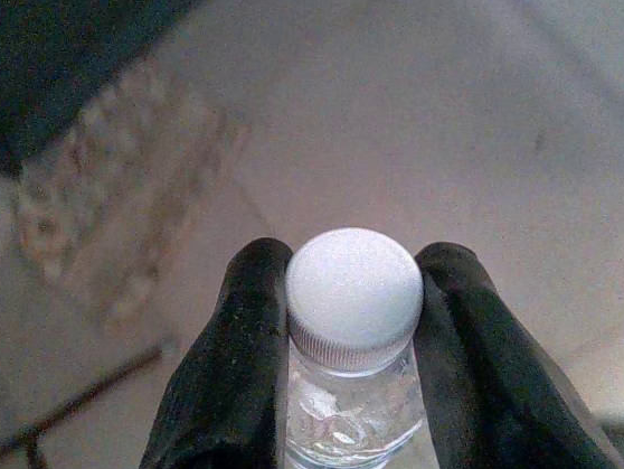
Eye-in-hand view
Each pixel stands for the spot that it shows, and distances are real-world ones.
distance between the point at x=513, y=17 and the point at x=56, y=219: 81.6 centimetres
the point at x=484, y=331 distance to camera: 6.6 centimetres
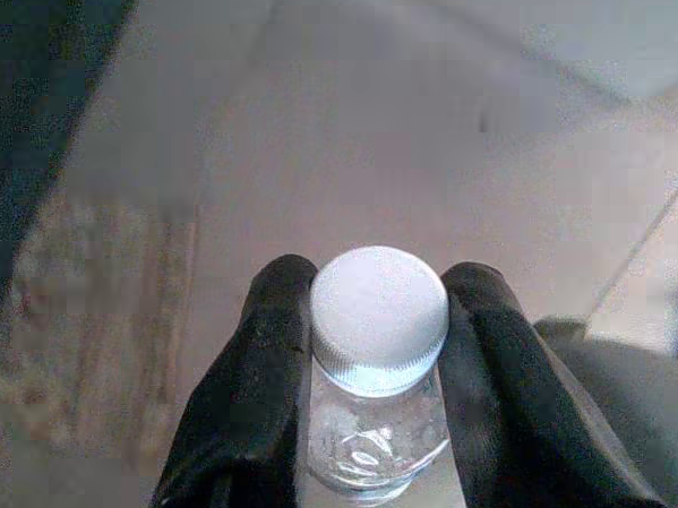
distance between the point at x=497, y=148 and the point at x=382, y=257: 56.7 centimetres
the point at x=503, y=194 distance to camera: 60.7 centimetres
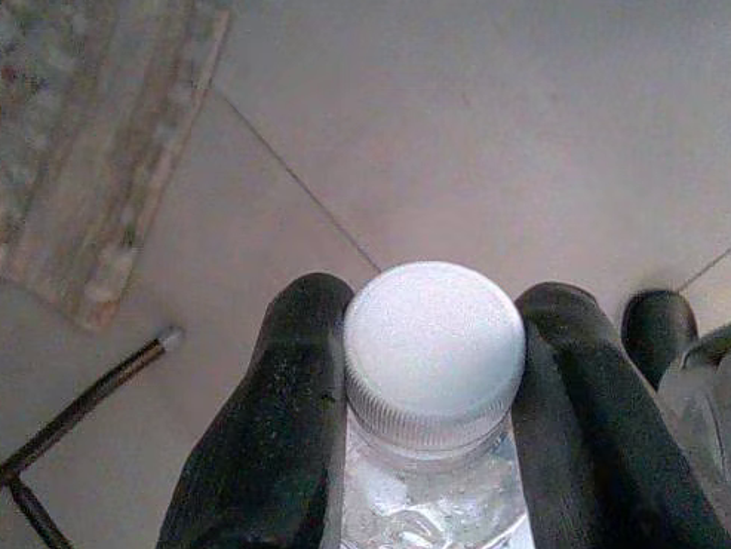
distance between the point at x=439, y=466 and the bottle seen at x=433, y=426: 1.6 centimetres
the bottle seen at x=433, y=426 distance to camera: 8.0 centimetres
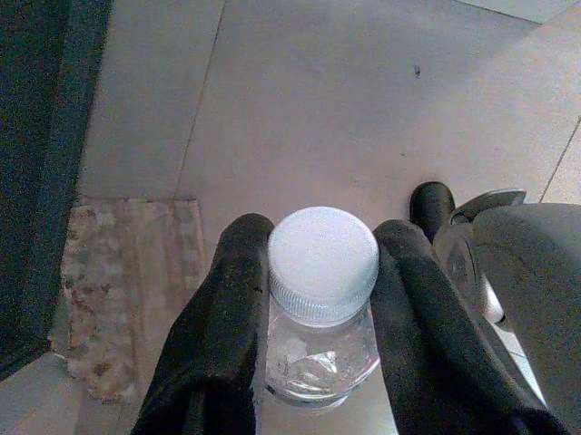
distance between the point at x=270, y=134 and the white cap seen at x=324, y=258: 56.4 centimetres
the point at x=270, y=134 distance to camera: 62.5 centimetres
